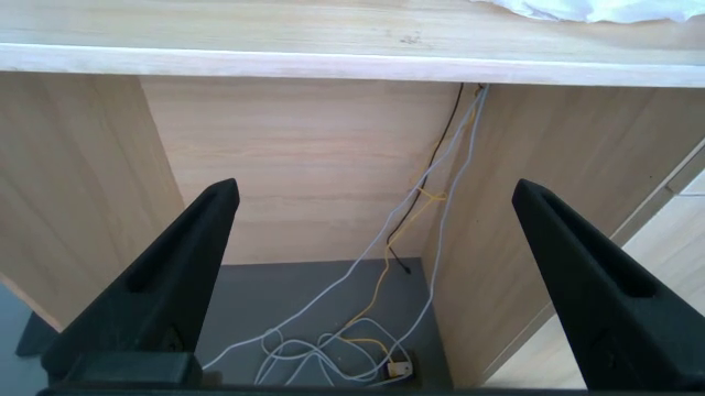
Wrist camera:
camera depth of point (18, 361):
1022 mm
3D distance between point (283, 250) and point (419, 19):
1019 mm
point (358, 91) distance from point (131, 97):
478 mm
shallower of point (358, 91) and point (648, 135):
Point (648, 135)
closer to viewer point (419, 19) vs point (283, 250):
Point (419, 19)
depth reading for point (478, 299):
921 mm
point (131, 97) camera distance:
735 mm
